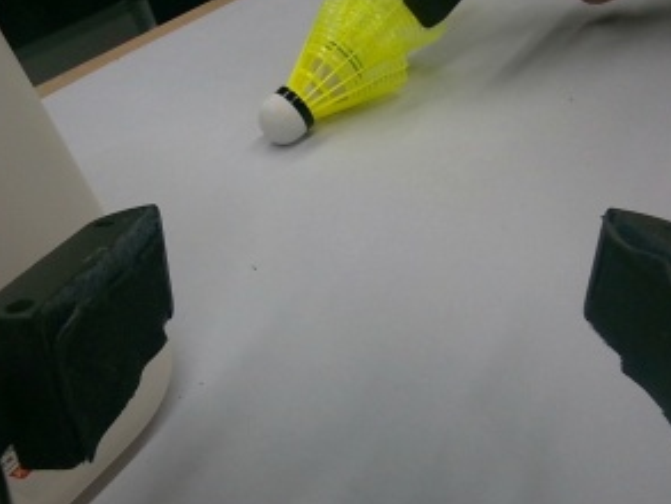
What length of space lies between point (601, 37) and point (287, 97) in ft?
0.69

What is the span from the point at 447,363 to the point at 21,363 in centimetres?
12.3

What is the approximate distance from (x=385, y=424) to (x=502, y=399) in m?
0.04

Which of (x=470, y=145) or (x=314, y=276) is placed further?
(x=470, y=145)

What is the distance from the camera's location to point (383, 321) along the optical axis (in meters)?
0.18

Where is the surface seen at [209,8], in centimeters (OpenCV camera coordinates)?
(-14.3, -27.7, 56.5)

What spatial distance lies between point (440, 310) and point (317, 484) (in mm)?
72

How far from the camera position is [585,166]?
0.724 ft

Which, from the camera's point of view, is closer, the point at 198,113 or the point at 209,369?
the point at 209,369

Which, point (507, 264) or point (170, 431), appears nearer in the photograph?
point (170, 431)

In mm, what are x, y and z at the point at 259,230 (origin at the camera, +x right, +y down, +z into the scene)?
(-34, -10, 226)

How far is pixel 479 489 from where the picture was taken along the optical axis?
130 mm

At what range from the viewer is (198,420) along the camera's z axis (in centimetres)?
16.0

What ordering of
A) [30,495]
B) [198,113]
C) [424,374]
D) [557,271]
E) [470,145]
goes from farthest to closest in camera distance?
[198,113], [470,145], [557,271], [424,374], [30,495]

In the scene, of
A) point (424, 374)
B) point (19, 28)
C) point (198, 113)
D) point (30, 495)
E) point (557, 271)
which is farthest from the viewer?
point (19, 28)

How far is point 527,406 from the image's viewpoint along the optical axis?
0.14 metres

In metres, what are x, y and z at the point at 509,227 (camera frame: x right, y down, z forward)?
(0.071, -0.010, 0.201)

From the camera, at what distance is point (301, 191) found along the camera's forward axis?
0.24 metres

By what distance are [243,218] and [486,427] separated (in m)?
0.14

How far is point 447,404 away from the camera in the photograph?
149mm

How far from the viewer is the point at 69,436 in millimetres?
70

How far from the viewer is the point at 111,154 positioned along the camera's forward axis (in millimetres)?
305

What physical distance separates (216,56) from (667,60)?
315 mm
